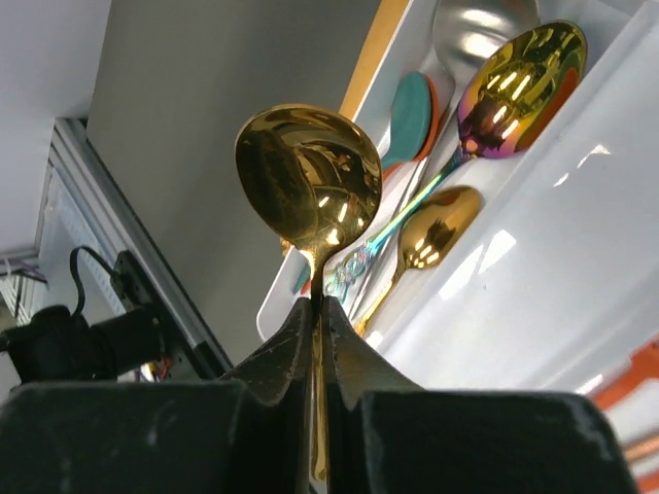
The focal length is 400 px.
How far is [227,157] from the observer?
33.1 centimetres

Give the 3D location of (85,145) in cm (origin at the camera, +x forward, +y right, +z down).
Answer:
(51.3, -31.3, -13.5)

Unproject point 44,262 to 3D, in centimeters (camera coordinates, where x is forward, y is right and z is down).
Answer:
(66.2, -47.2, 2.1)

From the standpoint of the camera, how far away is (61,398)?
0.033 m

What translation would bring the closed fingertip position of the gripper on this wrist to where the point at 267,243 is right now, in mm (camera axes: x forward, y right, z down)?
(176, -46, -26)

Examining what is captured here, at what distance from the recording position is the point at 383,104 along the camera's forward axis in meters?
0.217

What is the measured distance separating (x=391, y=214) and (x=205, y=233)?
0.204 meters

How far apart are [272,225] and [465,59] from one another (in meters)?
0.135

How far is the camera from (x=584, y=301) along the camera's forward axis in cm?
19.1

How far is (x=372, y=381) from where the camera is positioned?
75 mm

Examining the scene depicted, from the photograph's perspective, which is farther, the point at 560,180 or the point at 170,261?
the point at 170,261

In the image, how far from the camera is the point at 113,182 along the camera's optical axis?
18.67 inches

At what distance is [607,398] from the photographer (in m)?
0.192

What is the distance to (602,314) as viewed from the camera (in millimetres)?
188

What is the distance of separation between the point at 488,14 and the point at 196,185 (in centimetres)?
27.4

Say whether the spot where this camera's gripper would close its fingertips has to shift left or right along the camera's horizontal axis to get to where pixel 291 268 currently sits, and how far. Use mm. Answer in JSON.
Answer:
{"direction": "left", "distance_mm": 22}

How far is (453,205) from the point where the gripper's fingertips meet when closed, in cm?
10.6

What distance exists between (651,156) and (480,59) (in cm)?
8.3

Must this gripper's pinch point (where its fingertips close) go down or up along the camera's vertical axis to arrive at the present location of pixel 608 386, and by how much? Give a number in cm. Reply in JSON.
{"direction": "down", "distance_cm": 4.5}

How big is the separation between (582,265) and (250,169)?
0.160 m

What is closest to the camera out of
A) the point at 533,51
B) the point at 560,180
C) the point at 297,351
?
the point at 297,351

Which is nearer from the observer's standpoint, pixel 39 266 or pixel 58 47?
pixel 58 47

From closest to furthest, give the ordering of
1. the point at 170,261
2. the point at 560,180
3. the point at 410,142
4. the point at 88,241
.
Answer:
the point at 560,180, the point at 410,142, the point at 170,261, the point at 88,241

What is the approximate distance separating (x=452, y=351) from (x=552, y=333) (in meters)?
0.058

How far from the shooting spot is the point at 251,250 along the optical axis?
1.113 feet

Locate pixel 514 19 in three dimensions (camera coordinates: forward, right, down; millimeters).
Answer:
(169, 78, -98)

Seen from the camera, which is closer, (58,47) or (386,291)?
(386,291)
